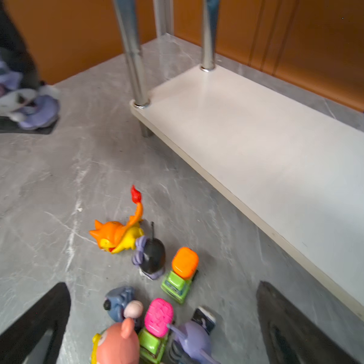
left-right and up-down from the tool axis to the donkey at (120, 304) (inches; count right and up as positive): -1.6, -4.7
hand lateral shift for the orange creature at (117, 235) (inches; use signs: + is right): -2.1
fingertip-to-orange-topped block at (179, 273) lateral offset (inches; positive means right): +0.8
